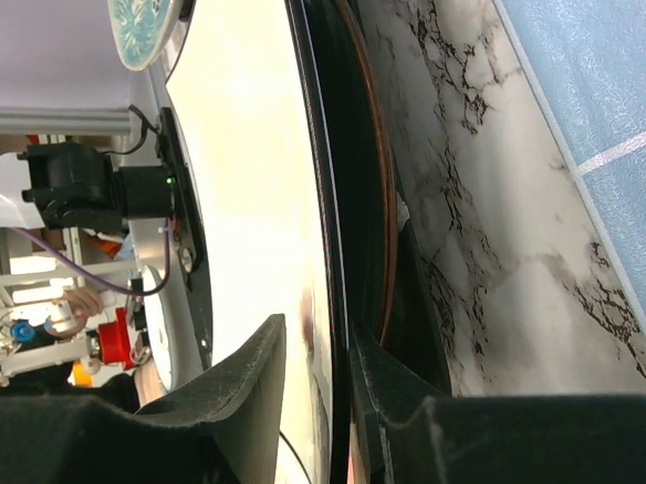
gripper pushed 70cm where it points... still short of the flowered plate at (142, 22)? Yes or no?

No.

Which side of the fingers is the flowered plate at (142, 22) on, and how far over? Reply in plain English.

I need to move sideways to line up with the flowered plate at (142, 22), and the move is 15.8cm to the left.

